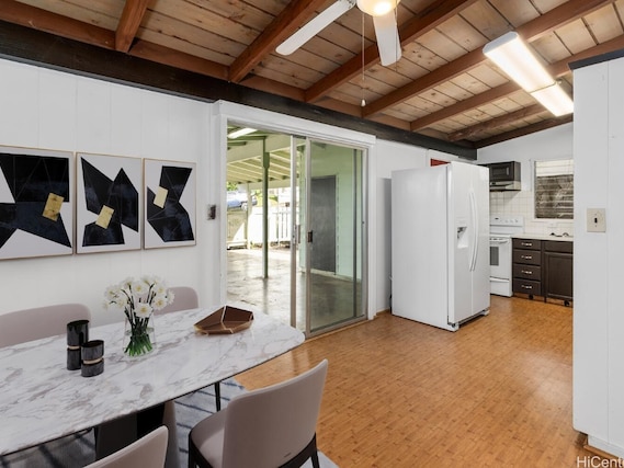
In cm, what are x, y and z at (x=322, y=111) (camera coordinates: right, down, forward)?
(12, -132, 371)

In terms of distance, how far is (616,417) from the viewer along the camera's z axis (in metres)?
1.83

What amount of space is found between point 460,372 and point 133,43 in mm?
3576

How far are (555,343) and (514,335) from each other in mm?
360

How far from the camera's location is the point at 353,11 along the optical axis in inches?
91.5

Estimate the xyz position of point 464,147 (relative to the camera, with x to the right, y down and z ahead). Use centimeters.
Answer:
(264, -150, 592)

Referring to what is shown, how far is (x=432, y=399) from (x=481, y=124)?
4152mm

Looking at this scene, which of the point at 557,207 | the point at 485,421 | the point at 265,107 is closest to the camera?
the point at 485,421

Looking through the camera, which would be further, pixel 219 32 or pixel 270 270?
pixel 270 270

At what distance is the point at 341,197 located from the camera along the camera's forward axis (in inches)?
162

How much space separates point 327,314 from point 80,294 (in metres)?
2.43

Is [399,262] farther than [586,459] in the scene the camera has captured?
Yes

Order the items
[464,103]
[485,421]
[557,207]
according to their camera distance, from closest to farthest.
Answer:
[485,421] < [464,103] < [557,207]

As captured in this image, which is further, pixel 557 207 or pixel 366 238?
pixel 557 207

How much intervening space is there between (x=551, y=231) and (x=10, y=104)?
657cm

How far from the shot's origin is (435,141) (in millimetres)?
5247

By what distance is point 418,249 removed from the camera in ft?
13.6

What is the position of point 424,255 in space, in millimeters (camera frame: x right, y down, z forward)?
(1345, 260, 4078)

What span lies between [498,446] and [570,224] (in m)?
4.59

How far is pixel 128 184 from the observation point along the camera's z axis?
2526 millimetres

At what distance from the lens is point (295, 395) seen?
1.11 m

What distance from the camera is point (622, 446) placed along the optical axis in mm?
1815

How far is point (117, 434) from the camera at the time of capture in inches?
54.6
